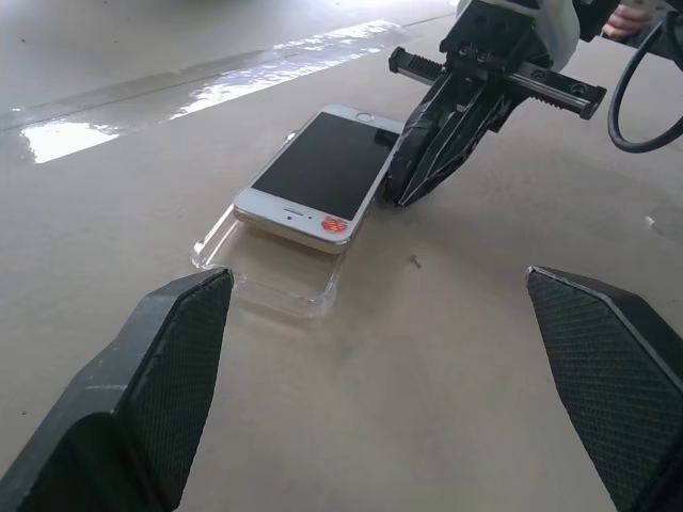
Could you estimate how far the red sticker at pixel (333, 224) is from the camera?
[1] 0.110 m [2] 0.070 m [3] 0.174 m
[3]
Determine whether the spot at (58, 101) is positioned farther from the camera than the spot at (10, 398).
[1] No [2] Yes
[2]
Need the camera-distance difference: the spot at (445, 122) minus the spot at (315, 380).
[1] 0.067 m [2] 0.095 m
[1]
Straight-line distance, the red sticker at pixel (333, 224) to the spot at (58, 101)?
[1] 0.385 m [2] 0.086 m [3] 0.814 m [4] 0.182 m
[4]
